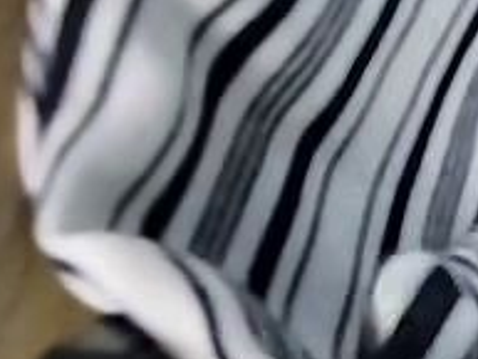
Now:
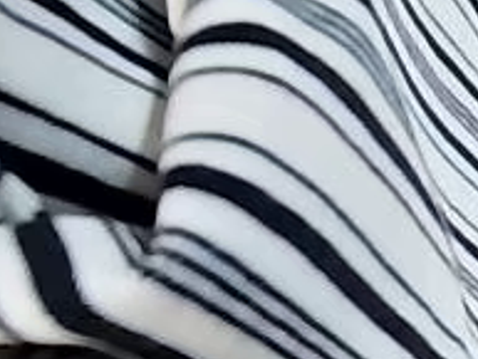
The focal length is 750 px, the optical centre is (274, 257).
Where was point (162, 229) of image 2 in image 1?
moved
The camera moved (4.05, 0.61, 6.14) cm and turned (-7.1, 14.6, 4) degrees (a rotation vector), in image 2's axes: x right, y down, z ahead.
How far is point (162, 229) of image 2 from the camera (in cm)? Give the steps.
Match in image 1: it moved, so can't triangulate
Depth: about 8.4 cm
